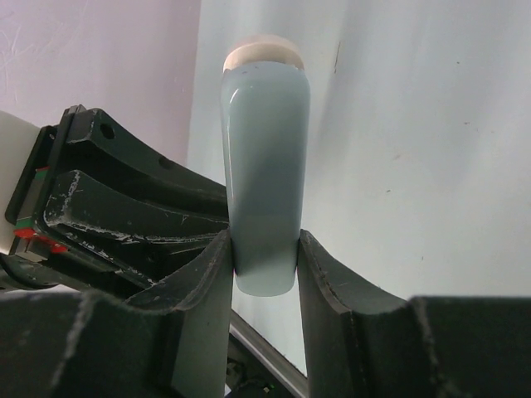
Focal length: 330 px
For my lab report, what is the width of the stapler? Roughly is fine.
Around 1 inch across.
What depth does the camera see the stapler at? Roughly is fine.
About 4 inches.
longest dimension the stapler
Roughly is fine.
Estimated 4 inches.
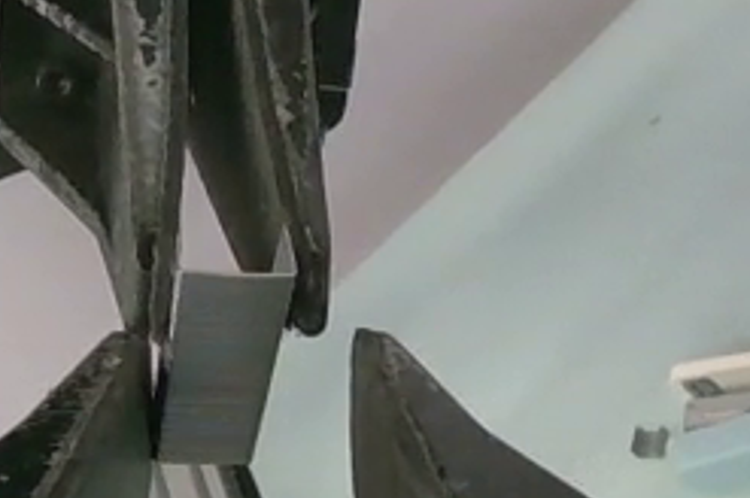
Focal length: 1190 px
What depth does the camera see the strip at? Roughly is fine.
About 6 inches.
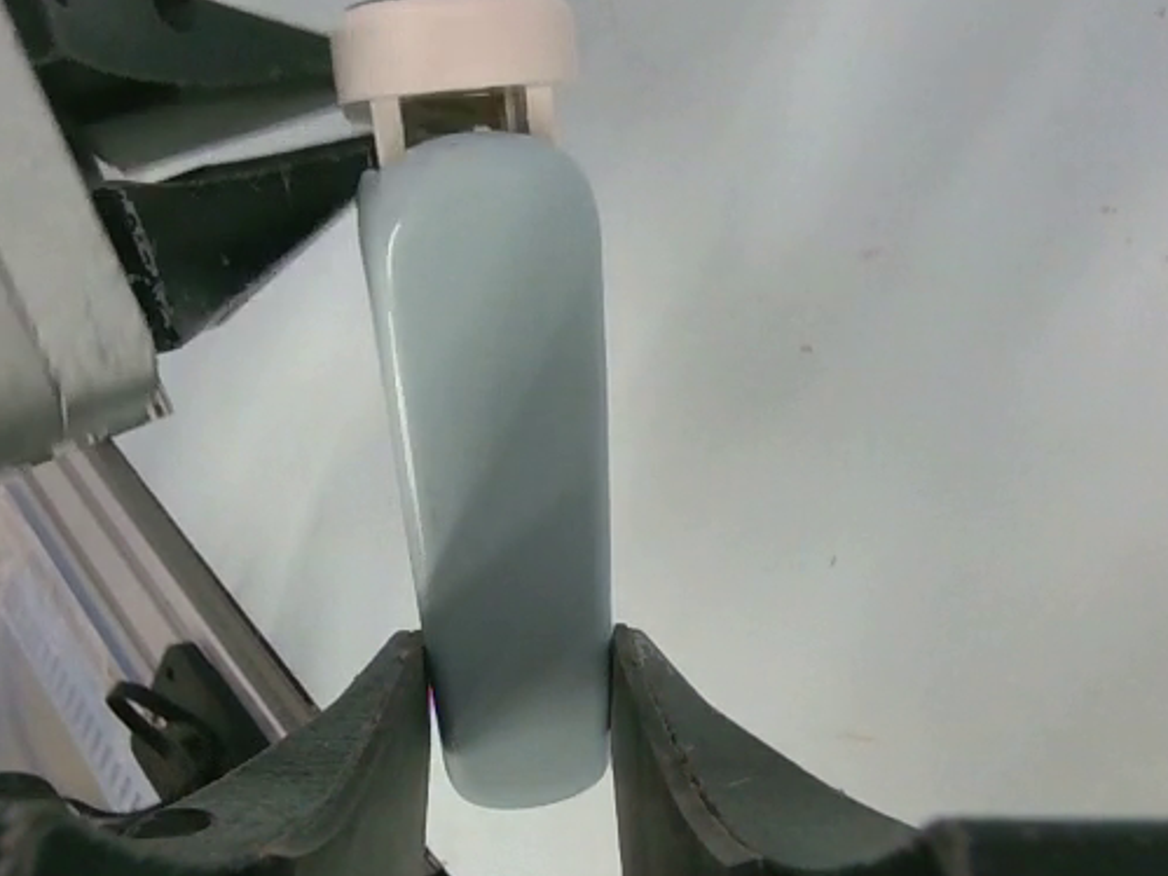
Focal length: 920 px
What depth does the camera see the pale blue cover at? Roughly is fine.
About 5 inches.
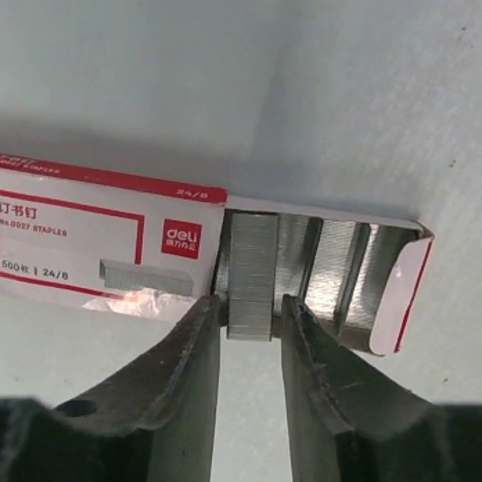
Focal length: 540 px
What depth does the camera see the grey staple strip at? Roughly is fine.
About 6 inches.
